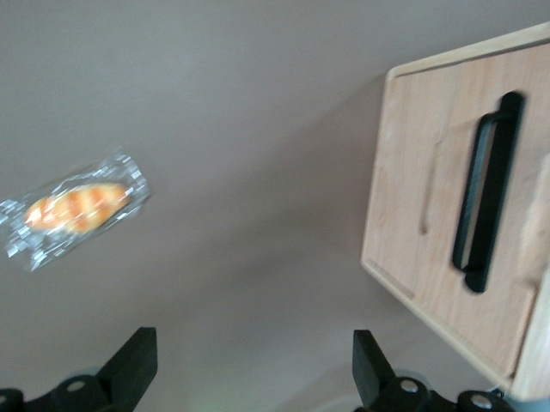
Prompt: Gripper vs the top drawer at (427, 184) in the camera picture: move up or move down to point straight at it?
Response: Up.

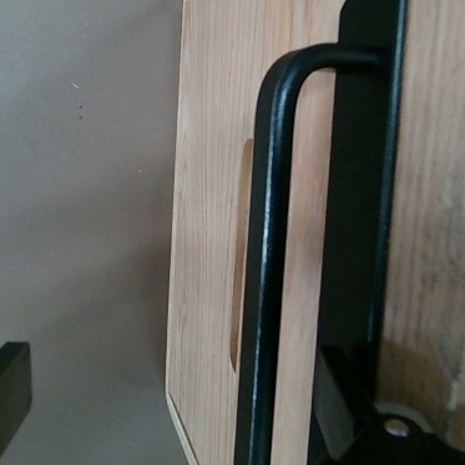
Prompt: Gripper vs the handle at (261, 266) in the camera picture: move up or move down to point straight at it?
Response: Up.

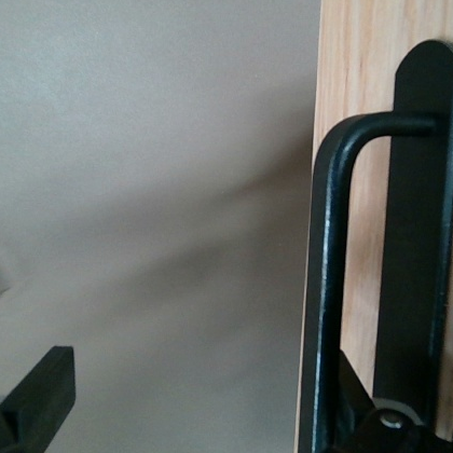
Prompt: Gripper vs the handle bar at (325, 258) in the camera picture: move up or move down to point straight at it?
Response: Up.

